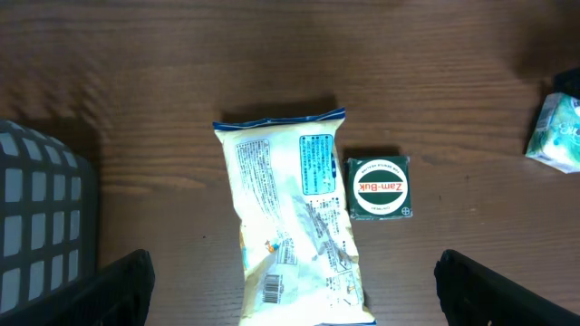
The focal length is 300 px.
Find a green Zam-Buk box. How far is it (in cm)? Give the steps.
Pixel: (379, 189)
Edges: (377, 158), (380, 219)
Span in pixels = √((380 - 377)² + (219 - 158)²) = 61 px
True span ≈ 6.2 cm
Distance = focal length · true span / span in pixels = 300 · 6.2 / 61 = 30.5 cm
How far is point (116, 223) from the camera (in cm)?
31.8
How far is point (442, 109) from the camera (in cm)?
33.1
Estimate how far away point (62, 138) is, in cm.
32.9
